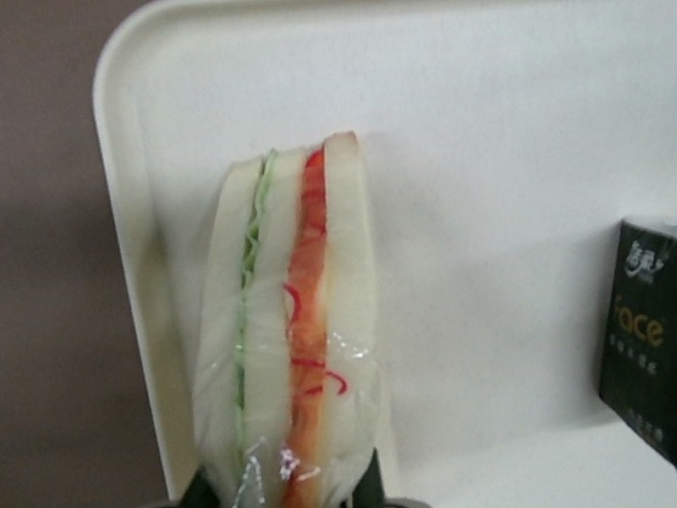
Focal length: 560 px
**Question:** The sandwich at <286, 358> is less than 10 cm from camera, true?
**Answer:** no

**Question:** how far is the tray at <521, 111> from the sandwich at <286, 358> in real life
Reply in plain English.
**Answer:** The segment joining the sandwich at <286, 358> and the tray at <521, 111> has a length of 13.0 cm.

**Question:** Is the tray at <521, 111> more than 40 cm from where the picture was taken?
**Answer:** no

